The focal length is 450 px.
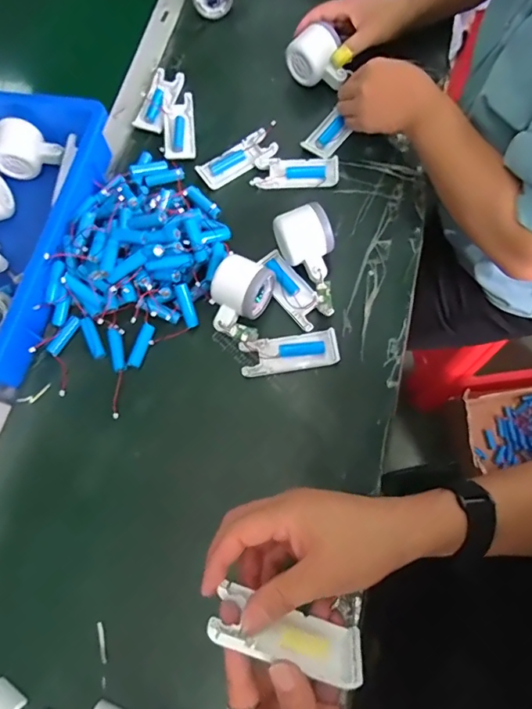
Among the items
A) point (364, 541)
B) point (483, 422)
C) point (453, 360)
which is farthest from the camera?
point (483, 422)

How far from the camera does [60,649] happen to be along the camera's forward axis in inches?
16.60

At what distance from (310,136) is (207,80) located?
0.623ft

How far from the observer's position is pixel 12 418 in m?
0.491

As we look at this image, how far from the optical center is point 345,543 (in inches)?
12.05

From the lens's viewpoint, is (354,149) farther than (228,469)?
Yes

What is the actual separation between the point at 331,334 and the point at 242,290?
0.353 ft

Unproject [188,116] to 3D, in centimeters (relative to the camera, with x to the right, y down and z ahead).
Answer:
(-10.7, -33.0, 62.6)

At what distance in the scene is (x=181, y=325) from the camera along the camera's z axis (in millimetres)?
517

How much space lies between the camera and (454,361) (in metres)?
1.079

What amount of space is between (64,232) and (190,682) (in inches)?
19.04

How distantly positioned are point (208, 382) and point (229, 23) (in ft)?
1.944

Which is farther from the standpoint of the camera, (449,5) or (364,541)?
(449,5)

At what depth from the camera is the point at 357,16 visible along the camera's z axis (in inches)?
23.29

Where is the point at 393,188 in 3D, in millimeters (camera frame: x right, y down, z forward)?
(159, -207, 564)

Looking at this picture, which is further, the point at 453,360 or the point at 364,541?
the point at 453,360

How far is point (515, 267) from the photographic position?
47.8 cm

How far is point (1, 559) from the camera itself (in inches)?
17.04

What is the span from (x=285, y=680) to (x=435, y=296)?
1.922 ft

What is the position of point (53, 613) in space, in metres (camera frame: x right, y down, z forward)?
(-0.202, 0.246, 0.429)

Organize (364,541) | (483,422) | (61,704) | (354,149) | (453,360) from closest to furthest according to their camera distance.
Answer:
(364,541) → (61,704) → (354,149) → (453,360) → (483,422)

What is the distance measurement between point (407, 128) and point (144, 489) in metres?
0.490

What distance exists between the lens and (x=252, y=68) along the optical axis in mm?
657
